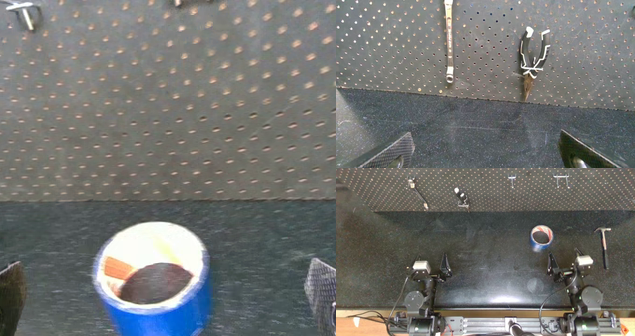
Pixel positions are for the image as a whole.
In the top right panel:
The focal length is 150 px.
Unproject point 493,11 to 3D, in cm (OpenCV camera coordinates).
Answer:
(2.2, -14.1, 29.4)

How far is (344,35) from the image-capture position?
12.54 inches

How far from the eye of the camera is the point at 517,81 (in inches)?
14.06

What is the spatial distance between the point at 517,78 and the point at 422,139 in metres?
0.234

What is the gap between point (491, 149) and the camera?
0.856 ft

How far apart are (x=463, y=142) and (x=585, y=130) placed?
0.254 m

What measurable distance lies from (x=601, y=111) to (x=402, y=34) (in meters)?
0.499

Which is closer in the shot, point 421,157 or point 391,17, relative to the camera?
point 421,157

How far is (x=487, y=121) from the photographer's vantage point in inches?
12.47

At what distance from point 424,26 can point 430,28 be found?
11 mm

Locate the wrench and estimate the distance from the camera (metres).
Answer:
(448, 42), 0.312 metres

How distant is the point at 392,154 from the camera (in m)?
0.081

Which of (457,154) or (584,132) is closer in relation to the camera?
(457,154)

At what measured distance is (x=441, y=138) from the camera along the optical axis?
0.892 feet

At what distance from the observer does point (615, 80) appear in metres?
0.351

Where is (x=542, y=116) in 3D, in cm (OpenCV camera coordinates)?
(13.5, 7.3, 34.0)

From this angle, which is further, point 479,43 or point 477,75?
point 477,75

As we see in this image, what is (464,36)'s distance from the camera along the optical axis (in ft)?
1.032
